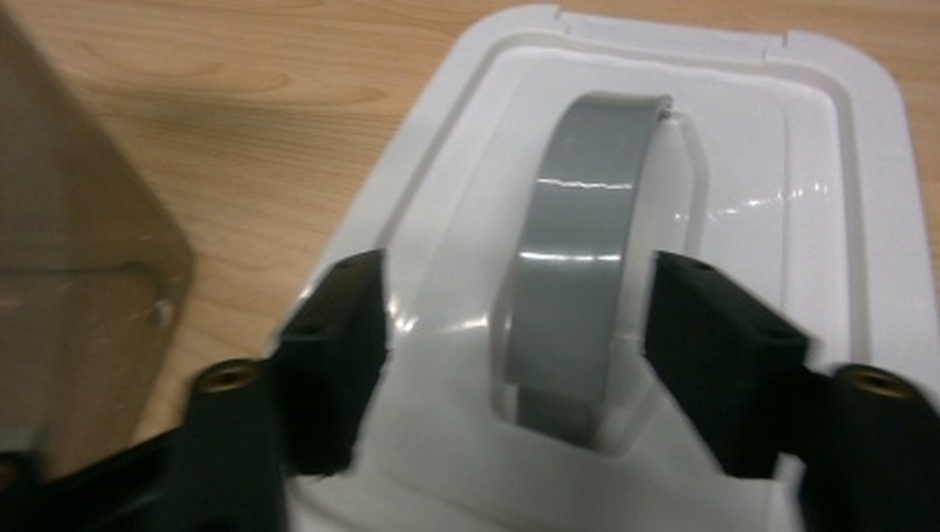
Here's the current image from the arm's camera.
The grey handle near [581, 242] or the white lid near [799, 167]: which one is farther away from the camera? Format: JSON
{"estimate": "white lid"}
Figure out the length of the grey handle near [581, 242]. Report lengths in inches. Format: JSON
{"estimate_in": 3.8}
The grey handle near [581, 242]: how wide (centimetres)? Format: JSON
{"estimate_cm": 2.7}
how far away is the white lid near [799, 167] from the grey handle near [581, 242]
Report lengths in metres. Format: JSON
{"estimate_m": 0.107}
